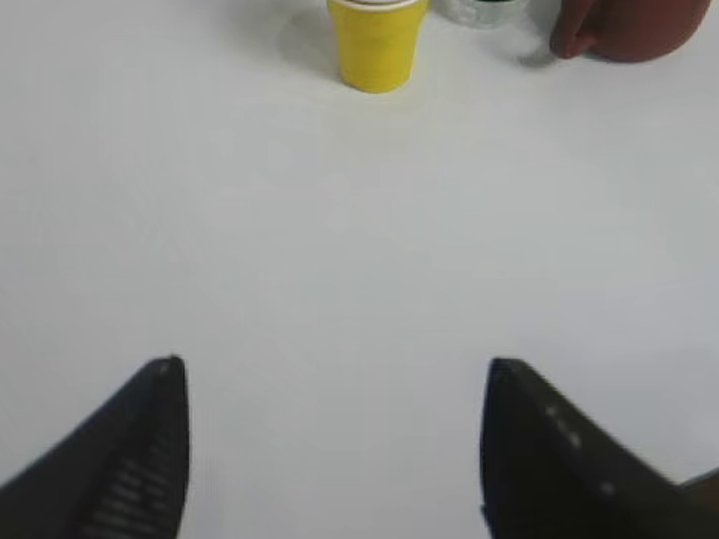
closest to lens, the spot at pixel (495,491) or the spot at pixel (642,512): the spot at pixel (642,512)
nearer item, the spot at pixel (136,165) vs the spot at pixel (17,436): the spot at pixel (17,436)
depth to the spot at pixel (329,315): 38.8 cm
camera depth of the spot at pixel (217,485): 34.0 cm
